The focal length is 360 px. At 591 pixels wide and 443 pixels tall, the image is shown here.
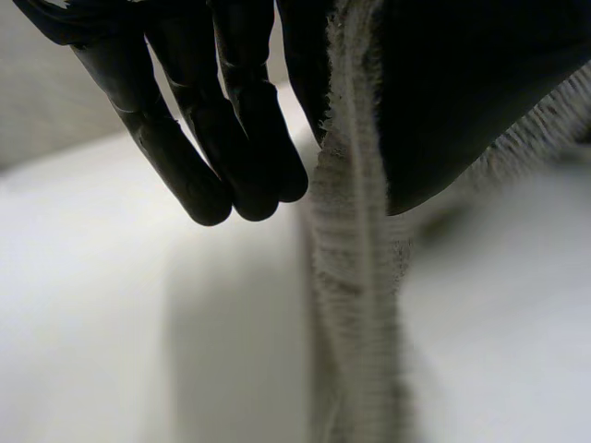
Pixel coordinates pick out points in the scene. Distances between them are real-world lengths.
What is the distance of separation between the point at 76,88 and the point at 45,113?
6.3cm

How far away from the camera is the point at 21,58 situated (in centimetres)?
50.9

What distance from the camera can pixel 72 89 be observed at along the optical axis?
54.4cm

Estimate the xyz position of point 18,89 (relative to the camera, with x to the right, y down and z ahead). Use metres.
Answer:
(-0.407, -0.198, 0.526)

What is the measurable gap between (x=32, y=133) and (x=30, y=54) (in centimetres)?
11.5

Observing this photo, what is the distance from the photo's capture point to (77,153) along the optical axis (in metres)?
0.566

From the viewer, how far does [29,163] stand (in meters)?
0.578

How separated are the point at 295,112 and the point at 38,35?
0.374 metres

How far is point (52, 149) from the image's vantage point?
0.576m

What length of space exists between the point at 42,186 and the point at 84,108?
0.157m

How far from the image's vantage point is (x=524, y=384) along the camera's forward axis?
21.9cm

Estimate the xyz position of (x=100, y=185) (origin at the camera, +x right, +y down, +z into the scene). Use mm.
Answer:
(-245, -50, 451)

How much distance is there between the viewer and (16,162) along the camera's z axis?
1.876 feet

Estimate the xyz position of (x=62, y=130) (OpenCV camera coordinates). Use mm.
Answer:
(-369, -149, 567)

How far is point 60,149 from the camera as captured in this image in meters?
0.579

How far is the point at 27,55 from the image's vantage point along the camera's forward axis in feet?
1.672
